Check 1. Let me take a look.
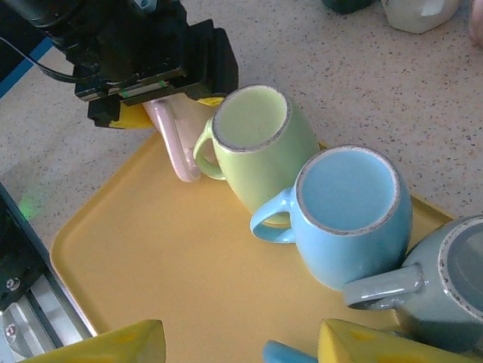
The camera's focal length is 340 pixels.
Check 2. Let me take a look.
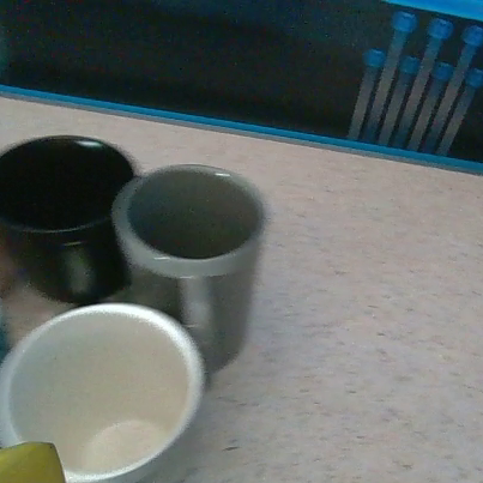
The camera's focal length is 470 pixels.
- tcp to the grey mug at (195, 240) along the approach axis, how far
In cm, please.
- Approximately 21 cm.
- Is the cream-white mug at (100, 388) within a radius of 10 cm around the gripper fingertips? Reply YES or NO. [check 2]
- NO.
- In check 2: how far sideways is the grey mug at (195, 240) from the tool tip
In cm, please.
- 6 cm to the left.
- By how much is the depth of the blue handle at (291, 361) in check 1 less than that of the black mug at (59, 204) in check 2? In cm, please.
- 11 cm.
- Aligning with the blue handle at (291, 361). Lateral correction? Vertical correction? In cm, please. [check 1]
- 3 cm to the right, 9 cm down.
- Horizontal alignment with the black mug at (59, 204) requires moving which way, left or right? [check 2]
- Left.
